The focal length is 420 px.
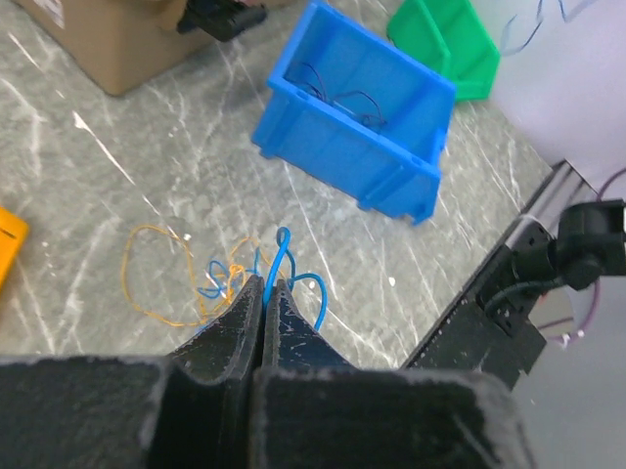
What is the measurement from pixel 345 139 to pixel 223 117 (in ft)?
0.511

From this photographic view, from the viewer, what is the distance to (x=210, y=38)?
0.513 m

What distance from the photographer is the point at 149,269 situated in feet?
1.295

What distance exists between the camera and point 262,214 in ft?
1.546

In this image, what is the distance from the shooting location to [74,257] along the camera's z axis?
1.214ft

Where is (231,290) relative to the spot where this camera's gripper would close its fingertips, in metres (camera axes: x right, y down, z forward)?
(-0.067, 0.038, 0.274)

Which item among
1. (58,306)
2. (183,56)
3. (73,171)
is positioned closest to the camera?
(58,306)

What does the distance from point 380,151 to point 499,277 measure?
266mm

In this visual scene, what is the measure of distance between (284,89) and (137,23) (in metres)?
0.142

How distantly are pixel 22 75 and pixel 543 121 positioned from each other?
0.782 metres

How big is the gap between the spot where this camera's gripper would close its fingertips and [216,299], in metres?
0.279

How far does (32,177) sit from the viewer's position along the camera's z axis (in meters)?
0.380

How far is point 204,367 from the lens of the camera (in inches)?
2.85

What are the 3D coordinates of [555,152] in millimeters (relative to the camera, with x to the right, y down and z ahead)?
(431, -146, 776)

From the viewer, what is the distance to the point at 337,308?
467 millimetres

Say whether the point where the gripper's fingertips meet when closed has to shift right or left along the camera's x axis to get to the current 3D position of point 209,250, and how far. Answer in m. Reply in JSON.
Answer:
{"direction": "left", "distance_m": 0.091}

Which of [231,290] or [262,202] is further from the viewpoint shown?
[262,202]

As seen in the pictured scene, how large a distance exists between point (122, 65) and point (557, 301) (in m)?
0.632

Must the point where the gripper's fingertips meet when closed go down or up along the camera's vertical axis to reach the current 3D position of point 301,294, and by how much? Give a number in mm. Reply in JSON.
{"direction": "down", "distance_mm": 46}

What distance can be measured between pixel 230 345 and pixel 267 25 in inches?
23.48

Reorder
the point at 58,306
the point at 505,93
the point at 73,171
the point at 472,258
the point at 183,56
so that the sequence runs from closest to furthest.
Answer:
1. the point at 58,306
2. the point at 73,171
3. the point at 183,56
4. the point at 472,258
5. the point at 505,93

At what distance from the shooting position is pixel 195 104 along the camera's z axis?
0.488m

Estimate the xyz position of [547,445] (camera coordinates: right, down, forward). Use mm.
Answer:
(279, 252, 515)

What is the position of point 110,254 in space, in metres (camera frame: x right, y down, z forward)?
(-0.191, 0.019, 0.384)

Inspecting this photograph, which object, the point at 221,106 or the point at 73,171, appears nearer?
the point at 73,171

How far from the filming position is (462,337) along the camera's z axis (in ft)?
1.712

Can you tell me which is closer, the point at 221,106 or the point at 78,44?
the point at 78,44
